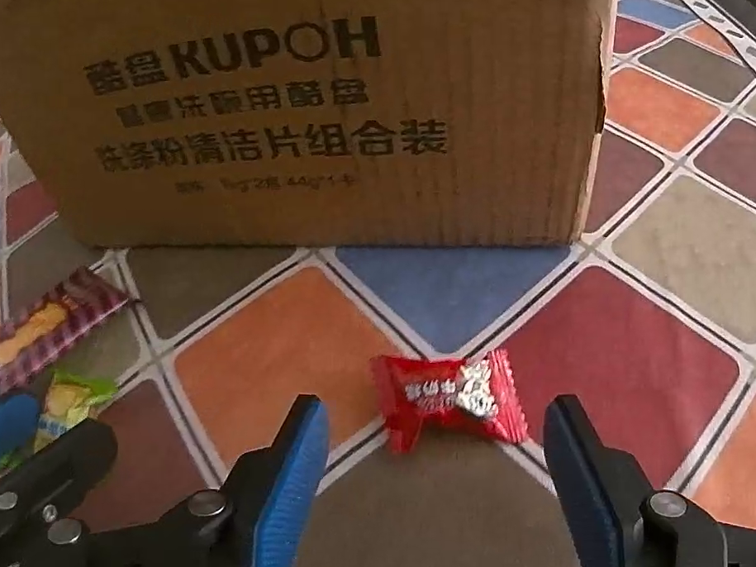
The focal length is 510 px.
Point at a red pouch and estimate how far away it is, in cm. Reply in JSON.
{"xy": [458, 394], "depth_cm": 13.3}
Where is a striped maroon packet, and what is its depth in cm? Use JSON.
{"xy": [54, 324], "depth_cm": 15.5}
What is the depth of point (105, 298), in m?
0.171
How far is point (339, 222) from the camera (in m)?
0.180
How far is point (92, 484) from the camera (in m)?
0.111
